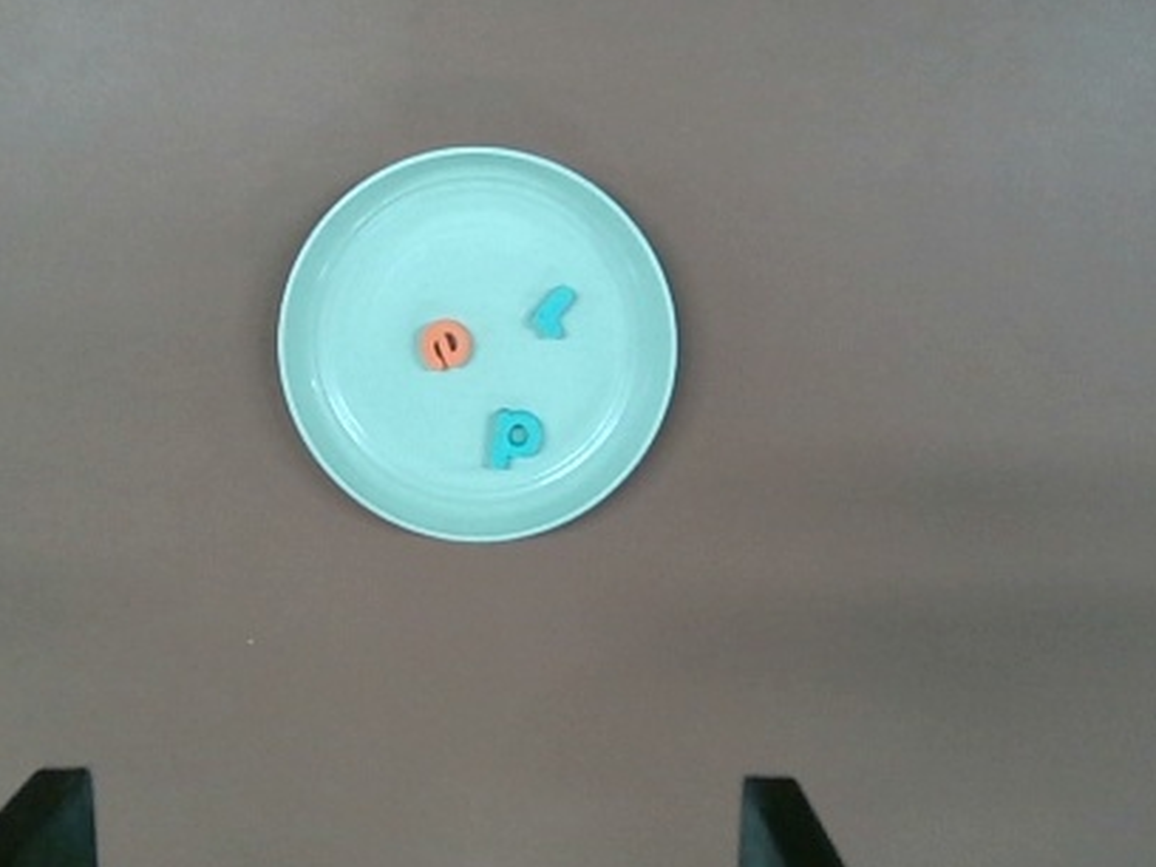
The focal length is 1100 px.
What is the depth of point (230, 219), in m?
0.565
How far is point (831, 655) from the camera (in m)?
0.595
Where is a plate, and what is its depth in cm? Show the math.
Location: (477, 313)
Edges: (279, 344), (675, 344)
Size in the image = 675 - 279 = 396 px
True size ≈ 19.9 cm
Depth = focal length * true size / size in the image = 1100 * 19.9 / 396 = 55.3 cm
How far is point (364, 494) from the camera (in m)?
0.564
